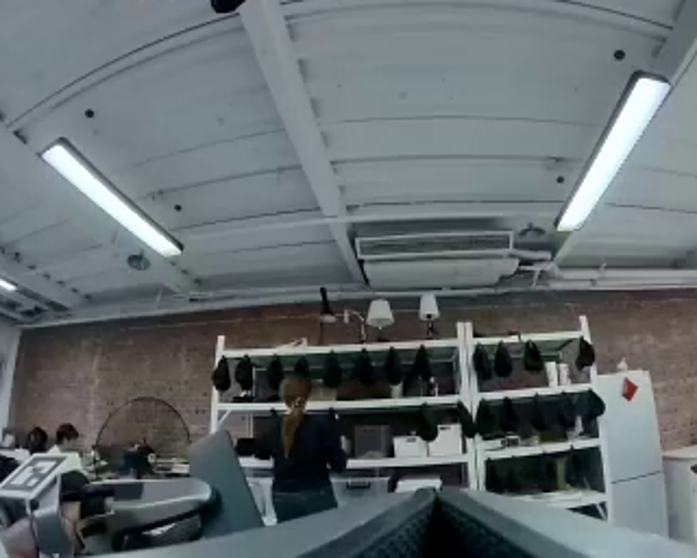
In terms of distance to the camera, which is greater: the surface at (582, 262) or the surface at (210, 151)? surface at (582, 262)
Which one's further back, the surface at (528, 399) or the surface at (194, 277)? surface at (194, 277)
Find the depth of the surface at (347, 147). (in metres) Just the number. 2.28
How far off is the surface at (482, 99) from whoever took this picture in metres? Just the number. 1.78
